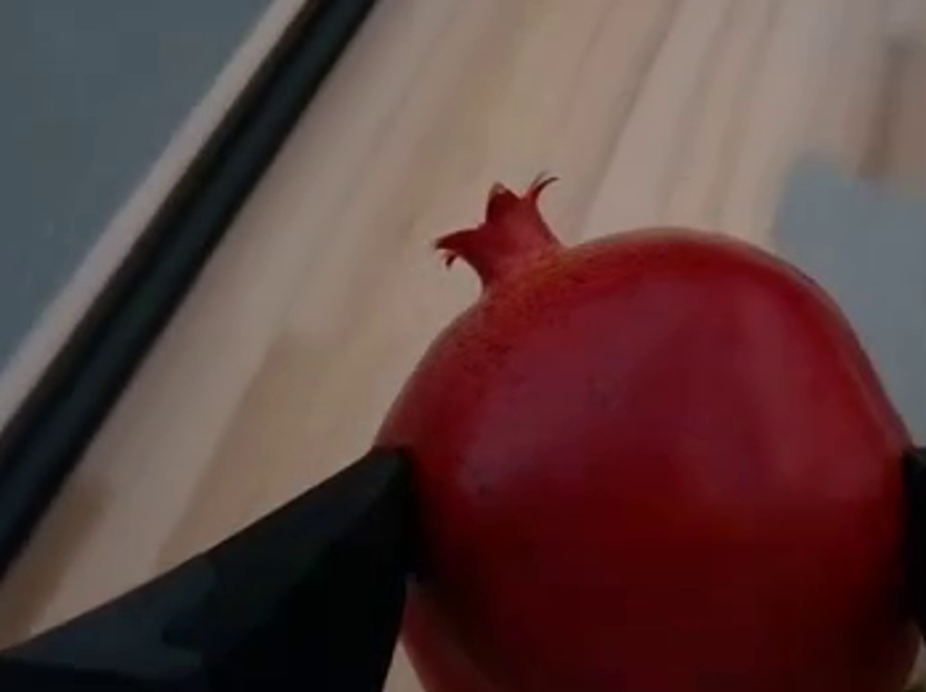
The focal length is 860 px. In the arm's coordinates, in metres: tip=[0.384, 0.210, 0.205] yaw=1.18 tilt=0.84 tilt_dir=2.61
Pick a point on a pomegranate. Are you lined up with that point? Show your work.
Pomegranate: pixel (646, 422)
Spot straight below the gripper: (669, 497)
Offset right in the picture ~ -0.007 m
Offset up in the picture ~ 0.002 m
Picture right, in the arm's axes = (cos(yaw), sin(yaw)) = (cos(1.18), sin(1.18)) = (0.381, 0.925)
Picture up, in the arm's axes = (-sin(yaw), cos(yaw)) = (-0.925, 0.381)
Move = offset right * picture right + offset up * picture up = -0.007 * (0.381, 0.925) + 0.002 * (-0.925, 0.381) = (-0.005, -0.006) m
Target = tip + move = (0.384, 0.210) + (-0.005, -0.006) = (0.379, 0.204) m
Distance to move = sqrt((-0.005)**2 + (-0.006)**2) = 0.008 m
Lined up (within 0.02 m)? 0.008 < 0.02, so yes
